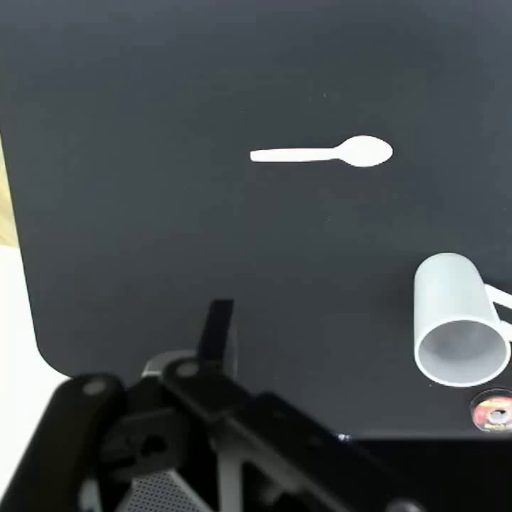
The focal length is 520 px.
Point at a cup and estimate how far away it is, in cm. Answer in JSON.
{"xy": [464, 336], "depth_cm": 55.0}
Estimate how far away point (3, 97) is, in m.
0.57
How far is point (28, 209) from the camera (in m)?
0.64
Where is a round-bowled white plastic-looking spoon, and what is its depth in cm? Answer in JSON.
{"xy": [362, 151], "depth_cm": 52.7}
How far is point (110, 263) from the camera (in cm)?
66.5
